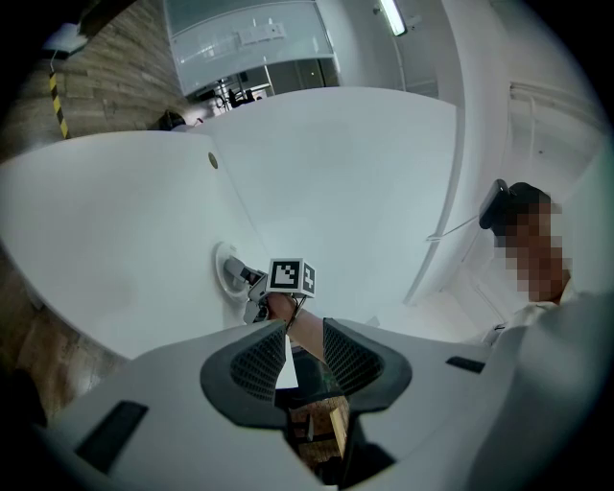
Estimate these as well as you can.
- depth at the point at (257, 126): 44 cm
- the point at (257, 126) ↔ the point at (377, 149) distance: 55 cm
- nearer to lens (the point at (224, 234) / the point at (385, 293)): the point at (224, 234)
